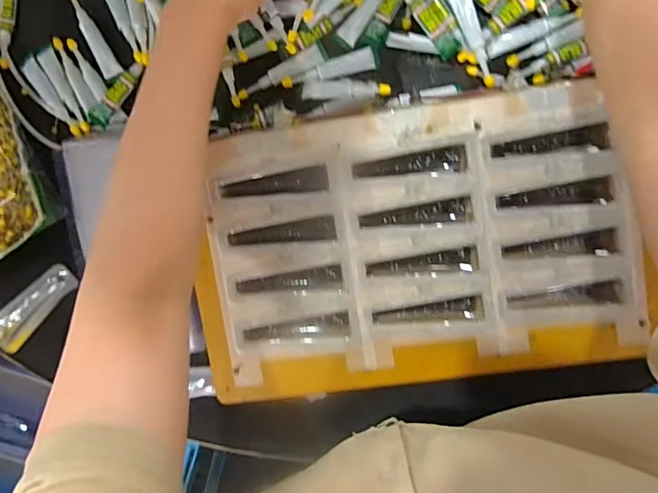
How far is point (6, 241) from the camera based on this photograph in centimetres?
41.0

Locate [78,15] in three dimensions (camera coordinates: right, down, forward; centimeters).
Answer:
(-21.2, -19.5, 39.0)

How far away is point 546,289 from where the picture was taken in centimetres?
37.6

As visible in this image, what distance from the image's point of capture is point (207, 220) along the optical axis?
1.267 feet

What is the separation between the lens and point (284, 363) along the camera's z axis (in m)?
0.41

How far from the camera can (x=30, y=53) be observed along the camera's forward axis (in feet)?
1.32

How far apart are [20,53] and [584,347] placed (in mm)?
538

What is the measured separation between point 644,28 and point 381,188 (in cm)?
19.5

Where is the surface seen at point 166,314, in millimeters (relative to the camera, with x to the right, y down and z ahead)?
(-100, 42, 292)

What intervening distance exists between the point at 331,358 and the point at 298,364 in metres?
0.03

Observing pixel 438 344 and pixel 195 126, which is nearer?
pixel 195 126

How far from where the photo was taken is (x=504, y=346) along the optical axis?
38.4cm

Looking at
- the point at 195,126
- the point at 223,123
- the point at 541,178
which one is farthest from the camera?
the point at 223,123

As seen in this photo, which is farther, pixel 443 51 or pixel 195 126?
pixel 443 51

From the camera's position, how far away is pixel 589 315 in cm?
37.8

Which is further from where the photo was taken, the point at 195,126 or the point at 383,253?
the point at 383,253

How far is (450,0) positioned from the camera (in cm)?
36.5

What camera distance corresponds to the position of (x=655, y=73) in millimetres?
242

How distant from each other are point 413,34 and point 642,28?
171mm

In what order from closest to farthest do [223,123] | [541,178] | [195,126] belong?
[195,126]
[541,178]
[223,123]

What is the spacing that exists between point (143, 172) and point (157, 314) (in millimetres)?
88

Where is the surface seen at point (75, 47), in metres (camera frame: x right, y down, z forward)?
(-0.218, -0.171, 0.397)

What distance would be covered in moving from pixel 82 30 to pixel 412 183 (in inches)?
12.09
